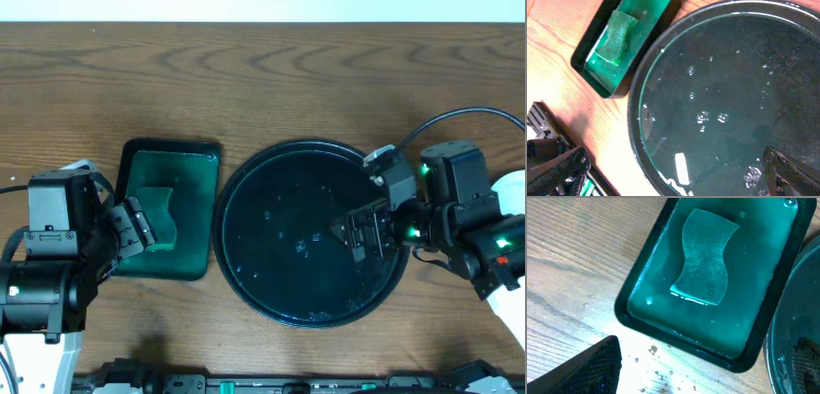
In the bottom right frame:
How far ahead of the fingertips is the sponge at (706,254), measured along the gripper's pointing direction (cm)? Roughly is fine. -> 20 centimeters.
